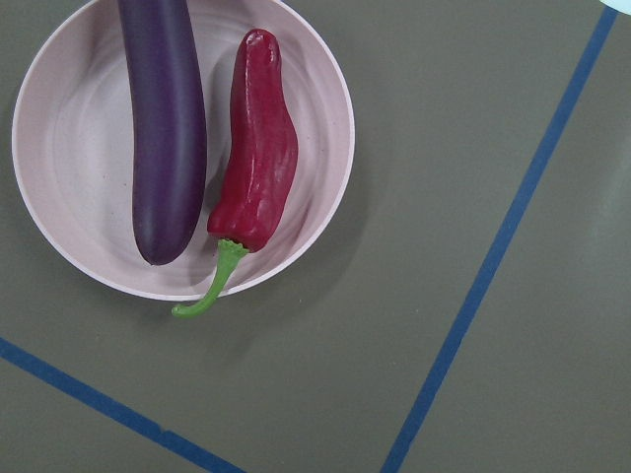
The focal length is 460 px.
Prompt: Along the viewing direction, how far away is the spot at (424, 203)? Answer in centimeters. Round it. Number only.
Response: 30

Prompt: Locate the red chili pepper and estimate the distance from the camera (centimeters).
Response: (258, 148), 26 cm

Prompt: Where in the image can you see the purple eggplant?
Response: (163, 128)

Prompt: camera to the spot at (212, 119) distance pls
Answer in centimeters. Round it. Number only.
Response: 29

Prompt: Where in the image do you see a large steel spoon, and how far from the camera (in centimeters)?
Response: Not in frame.

